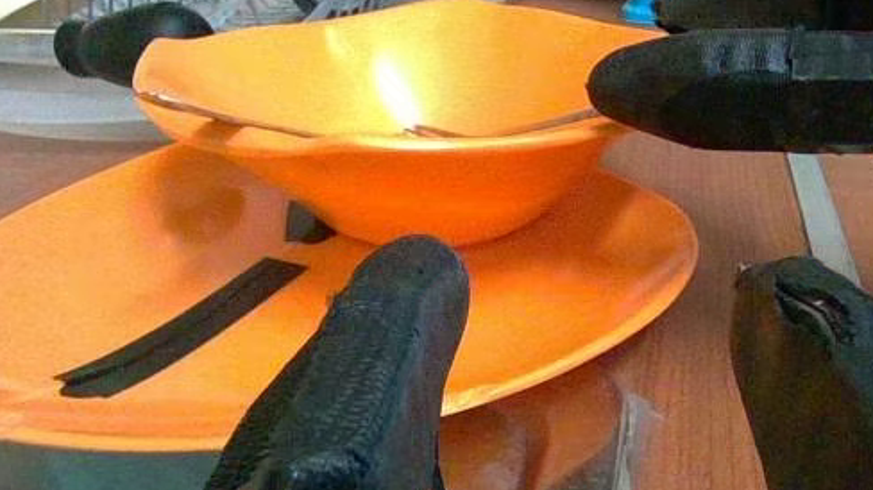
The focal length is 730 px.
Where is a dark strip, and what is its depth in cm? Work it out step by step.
Pixel: (177, 326)
Opposite edges: (69, 396), (300, 264)
Span in pixels = √((300 - 69)² + (396 - 264)²) = 266 px
Physical span ≈ 7.9 cm
Distance from the camera = focal length · physical span / span in pixels = 730 · 7.9 / 266 = 21.7 cm
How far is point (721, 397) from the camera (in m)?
0.201
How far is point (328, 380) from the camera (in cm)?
6.7
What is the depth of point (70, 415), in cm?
16.5
